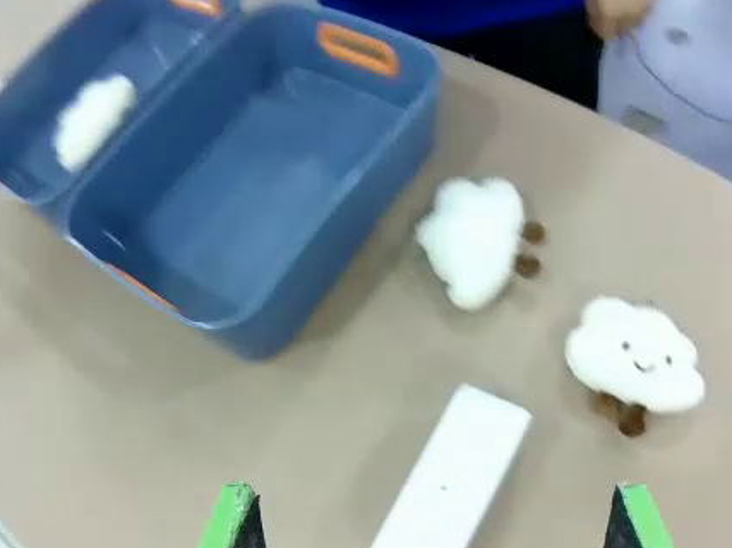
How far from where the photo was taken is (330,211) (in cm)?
40.6

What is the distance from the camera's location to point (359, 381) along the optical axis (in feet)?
1.482

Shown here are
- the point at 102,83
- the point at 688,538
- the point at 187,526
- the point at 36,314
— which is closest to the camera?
the point at 688,538

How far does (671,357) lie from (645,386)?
2.8cm

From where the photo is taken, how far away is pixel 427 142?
0.502 m

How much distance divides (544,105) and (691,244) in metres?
0.184

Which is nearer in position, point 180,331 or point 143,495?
point 143,495

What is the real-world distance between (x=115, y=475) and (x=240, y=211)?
24.2 cm

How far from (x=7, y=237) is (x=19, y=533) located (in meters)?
0.300

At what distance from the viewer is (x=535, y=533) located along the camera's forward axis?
0.385 m

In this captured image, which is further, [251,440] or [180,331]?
[180,331]

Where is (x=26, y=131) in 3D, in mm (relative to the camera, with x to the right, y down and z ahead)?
(-368, -161, 596)

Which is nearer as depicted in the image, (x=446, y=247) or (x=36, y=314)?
(x=446, y=247)

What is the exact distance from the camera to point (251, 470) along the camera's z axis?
433 millimetres

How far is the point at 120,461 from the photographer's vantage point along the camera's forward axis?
0.450 meters

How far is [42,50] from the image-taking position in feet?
1.854

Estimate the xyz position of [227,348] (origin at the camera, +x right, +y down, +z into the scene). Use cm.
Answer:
(-10.1, 5.3, 44.3)

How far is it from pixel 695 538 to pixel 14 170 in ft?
2.370

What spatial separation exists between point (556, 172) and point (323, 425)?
0.284m

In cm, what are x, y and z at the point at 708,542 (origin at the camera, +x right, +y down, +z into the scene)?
(24.0, 18.5, 36.1)

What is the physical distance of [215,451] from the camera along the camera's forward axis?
444 mm

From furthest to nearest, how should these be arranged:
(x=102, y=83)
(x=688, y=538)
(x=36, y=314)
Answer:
(x=102, y=83), (x=36, y=314), (x=688, y=538)

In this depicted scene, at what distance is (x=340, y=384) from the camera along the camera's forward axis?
453 millimetres
